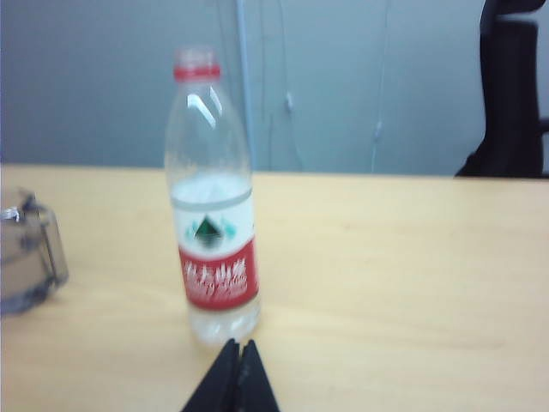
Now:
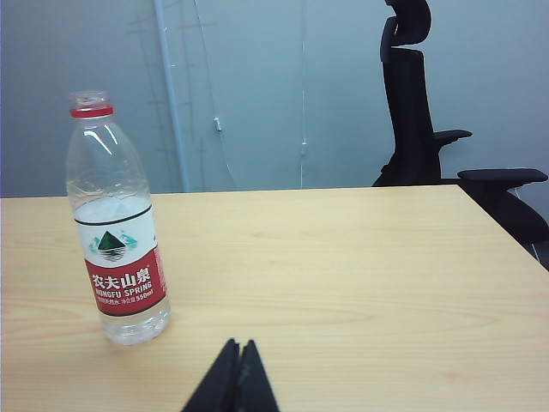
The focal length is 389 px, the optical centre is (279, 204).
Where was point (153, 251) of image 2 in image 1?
[251, 242]
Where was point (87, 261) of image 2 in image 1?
[181, 246]
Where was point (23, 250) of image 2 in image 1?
[104, 222]
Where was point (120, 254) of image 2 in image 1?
[217, 242]
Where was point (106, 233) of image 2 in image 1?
[206, 216]
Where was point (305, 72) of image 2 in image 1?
[388, 48]
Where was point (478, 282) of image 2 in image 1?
out of view
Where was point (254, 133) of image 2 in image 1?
[326, 113]
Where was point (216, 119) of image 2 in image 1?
[288, 98]
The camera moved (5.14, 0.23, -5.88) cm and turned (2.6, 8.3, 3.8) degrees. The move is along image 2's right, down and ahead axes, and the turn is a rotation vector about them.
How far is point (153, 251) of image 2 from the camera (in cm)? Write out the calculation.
Same point in image 1: (251, 242)
Lens distortion: small
Corrected for the turn = (251, 242) rotated by (-2.6, -8.3, -3.8) degrees = (196, 265)
Disparity in x = 196 − 153 = 43 px
Pixels from centre = 196 − 279 = -83 px
Depth = (focal length × move right − pixels from centre × move ahead) ÷ disparity = (389 × 5.14 − (-83) × (-5.88)) ÷ 43 = (1999.46 − 488.04) ÷ 43 = 1511.42 ÷ 43 = 35.1 cm
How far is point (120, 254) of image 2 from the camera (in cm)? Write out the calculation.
Same point in image 1: (217, 242)
Lens distortion: small
Corrected for the turn = (217, 242) rotated by (-2.6, -8.3, -3.8) degrees = (160, 268)
Disparity in x = 160 − 120 = 40 px
Pixels from centre = 160 − 279 = -119 px
Depth = (focal length × move right − pixels from centre × move ahead) ÷ disparity = (389 × 5.14 − (-119) × (-5.88)) ÷ 40 = (1999.46 − 699.72) ÷ 40 = 1299.74 ÷ 40 = 32.5 cm
